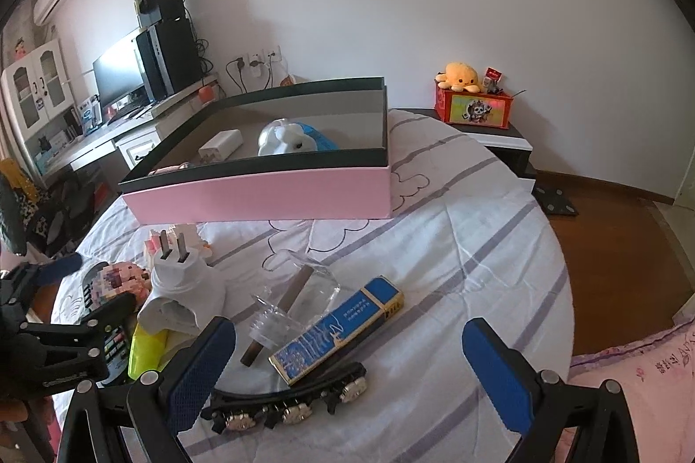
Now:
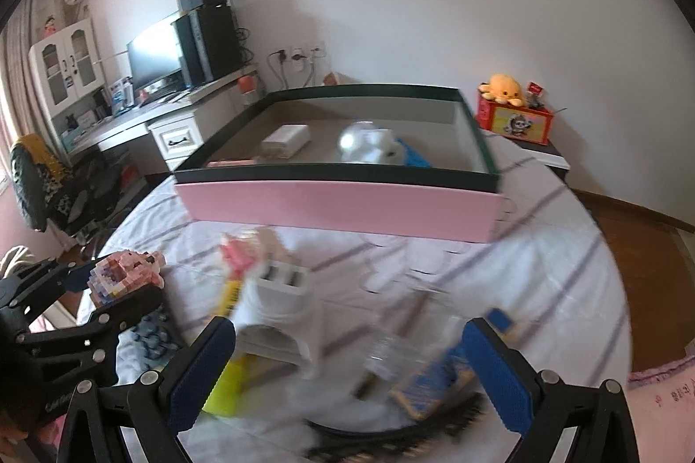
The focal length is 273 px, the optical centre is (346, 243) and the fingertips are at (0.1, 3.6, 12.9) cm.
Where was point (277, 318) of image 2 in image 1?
[170, 290]
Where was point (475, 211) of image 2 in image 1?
[369, 187]
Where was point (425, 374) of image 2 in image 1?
[300, 342]
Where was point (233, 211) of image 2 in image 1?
[170, 213]
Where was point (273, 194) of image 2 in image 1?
[199, 194]
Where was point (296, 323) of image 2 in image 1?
[187, 295]
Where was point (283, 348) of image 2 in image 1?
[190, 322]
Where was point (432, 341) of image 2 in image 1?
[311, 312]
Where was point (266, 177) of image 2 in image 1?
[192, 178]
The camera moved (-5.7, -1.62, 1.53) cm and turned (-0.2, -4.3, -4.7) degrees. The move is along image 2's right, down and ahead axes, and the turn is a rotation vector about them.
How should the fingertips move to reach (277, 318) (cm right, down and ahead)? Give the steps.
Match in image 1: (170, 290)
Lens distortion: too large to triangulate
Depth by eye ≈ 11.9 cm
Right of the camera ≈ -3.2 cm
Down from the camera ≈ 3.4 cm
From the fingertips = (right, down, depth) - fingertips = (-3.2, 3.4, 11.9) - (0.1, 3.6, 12.9) = (-3.3, -0.2, -1.0) cm
Between the fingers? maybe
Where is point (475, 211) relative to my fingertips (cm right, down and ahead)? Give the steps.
Match in image 1: (369, 187)
Lens distortion: too large to triangulate
Depth by eye ≈ 17.2 cm
Right of the camera ≈ 8.9 cm
Down from the camera ≈ -2.2 cm
From the fingertips = (right, down, depth) - fingertips = (8.9, -2.2, 17.2) - (0.1, 3.6, 12.9) = (8.8, -5.8, 4.3) cm
Between the fingers? no
